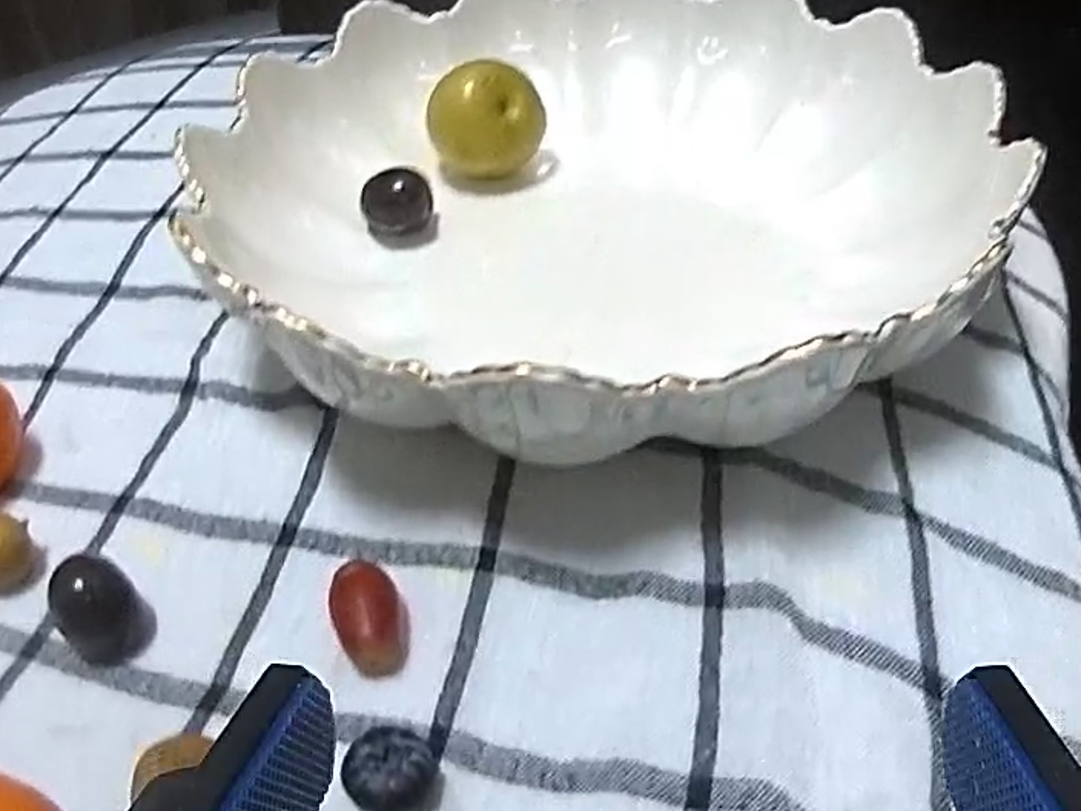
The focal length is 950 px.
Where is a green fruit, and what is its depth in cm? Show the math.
Position in the image: (485, 117)
Edges: (426, 124), (545, 124)
Span in the image = 545 - 426 = 119 px
Actual span: about 4.6 cm
Distance from the camera = focal length * actual span / span in the image = 950 * 4.6 / 119 = 36.7 cm
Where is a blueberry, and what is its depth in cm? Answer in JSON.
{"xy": [390, 771], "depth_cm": 18.7}
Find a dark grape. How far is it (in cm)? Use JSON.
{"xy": [398, 201], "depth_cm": 33.3}
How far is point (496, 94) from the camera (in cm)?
34.6
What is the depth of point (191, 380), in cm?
29.8
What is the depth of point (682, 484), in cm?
26.5
